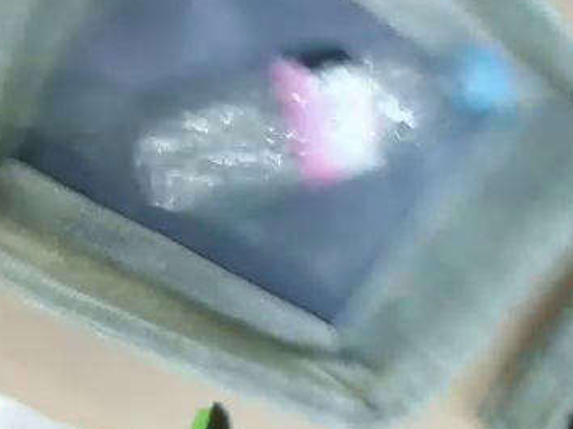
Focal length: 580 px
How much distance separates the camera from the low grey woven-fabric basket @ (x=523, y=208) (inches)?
Approx. 12.2 inches
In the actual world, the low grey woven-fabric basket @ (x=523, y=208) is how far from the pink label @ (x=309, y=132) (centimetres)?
Approx. 12.8 centimetres
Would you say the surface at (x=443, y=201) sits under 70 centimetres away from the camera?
Yes
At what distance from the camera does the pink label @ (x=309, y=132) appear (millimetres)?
Approx. 327 millimetres
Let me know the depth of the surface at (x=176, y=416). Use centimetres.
Approx. 36.9 centimetres
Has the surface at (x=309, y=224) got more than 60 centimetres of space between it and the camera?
No
